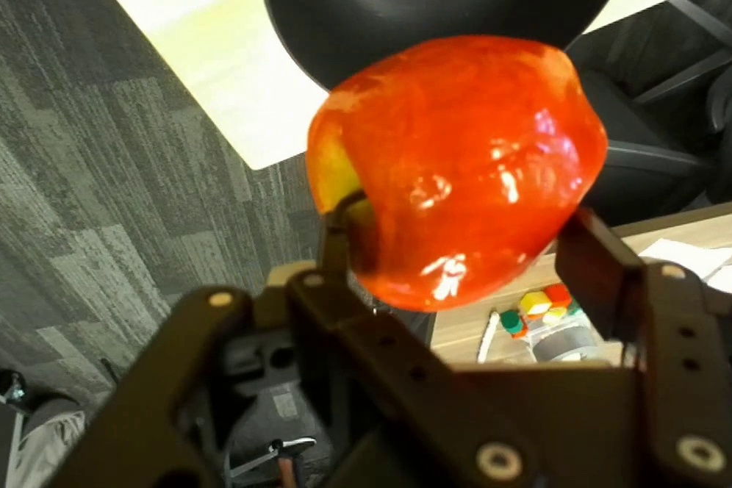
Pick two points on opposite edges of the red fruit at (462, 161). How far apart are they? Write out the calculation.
True size ≈ 6.8 cm
Opposite edges: (360, 220), (583, 92)
Size in pixels = √((583 − 360)² + (220 − 92)²) = 257 px
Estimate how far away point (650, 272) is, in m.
0.113
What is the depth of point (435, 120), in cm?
13.0
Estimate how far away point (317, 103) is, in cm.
34.4
